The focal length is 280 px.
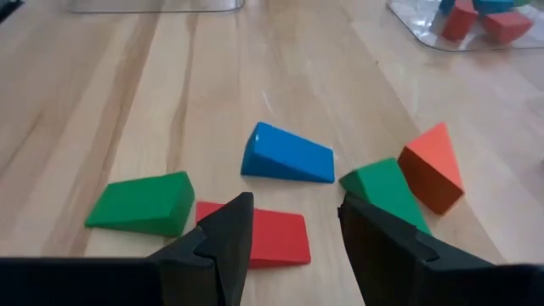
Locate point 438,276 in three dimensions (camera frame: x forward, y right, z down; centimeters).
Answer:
(5.3, 3.2, 2.4)

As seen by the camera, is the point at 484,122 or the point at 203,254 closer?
the point at 203,254

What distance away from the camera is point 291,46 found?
0.992 ft

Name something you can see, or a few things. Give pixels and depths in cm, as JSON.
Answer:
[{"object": "blue block", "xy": [285, 157], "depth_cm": 17.9}, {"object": "orange-red block", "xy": [433, 166], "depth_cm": 16.0}, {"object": "red block", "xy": [272, 238], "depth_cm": 14.8}]

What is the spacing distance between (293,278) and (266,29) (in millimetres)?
281

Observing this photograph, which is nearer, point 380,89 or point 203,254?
point 203,254

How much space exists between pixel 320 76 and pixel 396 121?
0.08m

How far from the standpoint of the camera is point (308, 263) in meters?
0.15

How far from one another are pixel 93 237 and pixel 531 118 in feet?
1.12

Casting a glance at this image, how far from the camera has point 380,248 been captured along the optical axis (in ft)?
0.24

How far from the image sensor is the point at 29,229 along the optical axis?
0.16 metres

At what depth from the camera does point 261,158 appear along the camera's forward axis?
0.17 meters

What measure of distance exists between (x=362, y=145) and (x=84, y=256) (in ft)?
0.63

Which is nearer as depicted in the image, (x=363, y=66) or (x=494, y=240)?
(x=494, y=240)

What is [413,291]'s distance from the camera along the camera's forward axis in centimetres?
6.0

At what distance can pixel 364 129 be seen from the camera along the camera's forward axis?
22.0cm

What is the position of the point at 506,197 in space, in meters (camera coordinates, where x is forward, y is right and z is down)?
(0.180, 0.154, 0.029)

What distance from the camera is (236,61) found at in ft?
0.92
